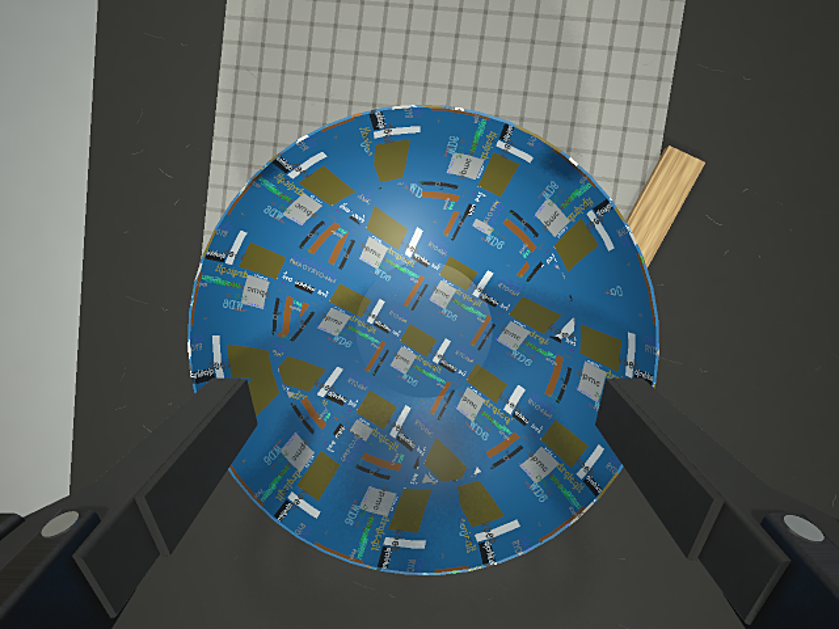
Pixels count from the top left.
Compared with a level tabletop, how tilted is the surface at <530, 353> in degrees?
~42°.

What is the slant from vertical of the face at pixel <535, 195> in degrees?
~23°.

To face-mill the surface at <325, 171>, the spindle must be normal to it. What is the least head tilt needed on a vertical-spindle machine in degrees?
~70°.

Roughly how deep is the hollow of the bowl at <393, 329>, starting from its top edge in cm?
~8.5cm.

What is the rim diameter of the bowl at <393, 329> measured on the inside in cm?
~21.1cm.

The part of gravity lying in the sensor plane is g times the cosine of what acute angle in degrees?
~85°.

